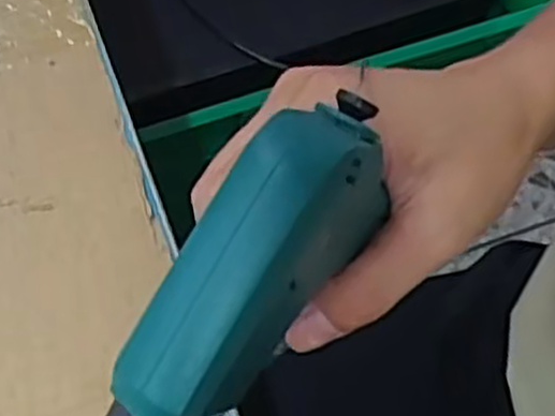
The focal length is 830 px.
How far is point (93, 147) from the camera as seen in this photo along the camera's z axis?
0.349 metres

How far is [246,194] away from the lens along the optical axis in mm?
202

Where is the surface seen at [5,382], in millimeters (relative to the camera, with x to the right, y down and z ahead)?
(-102, 65, 306)

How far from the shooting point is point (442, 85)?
11.66 inches

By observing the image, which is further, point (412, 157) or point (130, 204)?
point (130, 204)

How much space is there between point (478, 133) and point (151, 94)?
23.05 inches

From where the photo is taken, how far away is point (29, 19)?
14.71 inches

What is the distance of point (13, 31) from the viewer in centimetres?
37.0

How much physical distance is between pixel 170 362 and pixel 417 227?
0.101 metres

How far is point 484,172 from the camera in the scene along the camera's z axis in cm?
27.6

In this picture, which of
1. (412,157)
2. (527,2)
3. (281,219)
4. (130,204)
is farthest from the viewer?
(527,2)

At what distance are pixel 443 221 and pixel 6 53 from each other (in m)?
0.212

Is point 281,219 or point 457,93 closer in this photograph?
point 281,219

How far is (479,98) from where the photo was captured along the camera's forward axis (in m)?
0.296

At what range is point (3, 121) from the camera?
1.150 feet

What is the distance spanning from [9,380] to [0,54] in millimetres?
149

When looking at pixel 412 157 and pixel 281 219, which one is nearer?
pixel 281 219

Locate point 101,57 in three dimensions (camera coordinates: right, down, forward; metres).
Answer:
(-0.080, -0.069, 0.367)

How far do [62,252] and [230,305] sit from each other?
0.146 meters

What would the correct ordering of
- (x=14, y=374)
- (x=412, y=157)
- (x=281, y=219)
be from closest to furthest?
(x=281, y=219)
(x=412, y=157)
(x=14, y=374)

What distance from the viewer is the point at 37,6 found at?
1.236 ft

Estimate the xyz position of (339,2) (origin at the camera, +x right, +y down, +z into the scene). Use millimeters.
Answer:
(86, -287, 1157)

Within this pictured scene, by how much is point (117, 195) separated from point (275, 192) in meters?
0.155
